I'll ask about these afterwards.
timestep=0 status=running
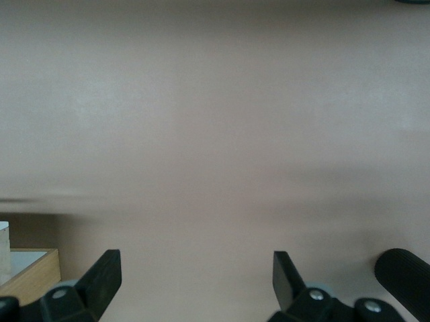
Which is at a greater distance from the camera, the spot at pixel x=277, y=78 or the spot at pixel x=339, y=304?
the spot at pixel x=277, y=78
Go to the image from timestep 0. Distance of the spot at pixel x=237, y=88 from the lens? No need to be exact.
about 51 centimetres
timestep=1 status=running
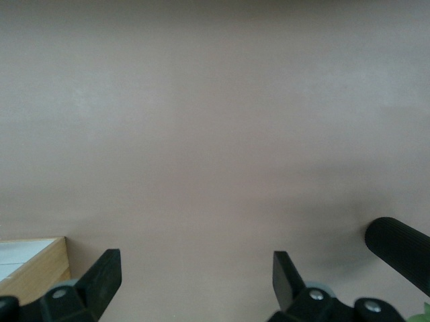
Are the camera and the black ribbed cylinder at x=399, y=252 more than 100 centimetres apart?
no
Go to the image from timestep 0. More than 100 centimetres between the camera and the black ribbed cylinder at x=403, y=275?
no
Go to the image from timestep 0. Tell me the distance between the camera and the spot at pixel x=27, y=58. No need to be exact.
about 51 centimetres
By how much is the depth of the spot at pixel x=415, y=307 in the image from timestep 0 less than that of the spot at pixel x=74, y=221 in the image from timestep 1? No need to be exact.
12 centimetres
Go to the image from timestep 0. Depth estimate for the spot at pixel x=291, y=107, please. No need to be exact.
about 52 centimetres
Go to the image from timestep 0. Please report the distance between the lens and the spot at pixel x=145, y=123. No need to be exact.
about 53 centimetres
